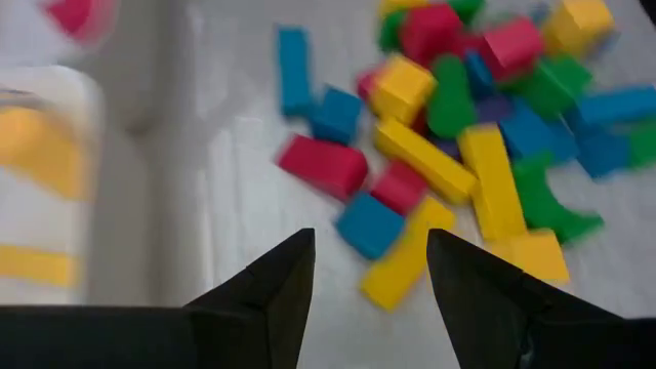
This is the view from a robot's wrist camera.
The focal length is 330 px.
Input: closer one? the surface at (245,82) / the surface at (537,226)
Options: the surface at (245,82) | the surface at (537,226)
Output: the surface at (537,226)
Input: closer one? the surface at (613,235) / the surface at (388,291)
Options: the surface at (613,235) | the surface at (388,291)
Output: the surface at (388,291)
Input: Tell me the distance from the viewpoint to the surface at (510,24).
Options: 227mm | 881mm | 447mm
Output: 227mm
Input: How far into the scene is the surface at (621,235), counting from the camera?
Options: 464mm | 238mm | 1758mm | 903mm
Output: 238mm
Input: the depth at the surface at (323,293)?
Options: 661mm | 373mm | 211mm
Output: 211mm
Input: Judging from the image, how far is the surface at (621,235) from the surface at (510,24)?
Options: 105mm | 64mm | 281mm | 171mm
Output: 171mm
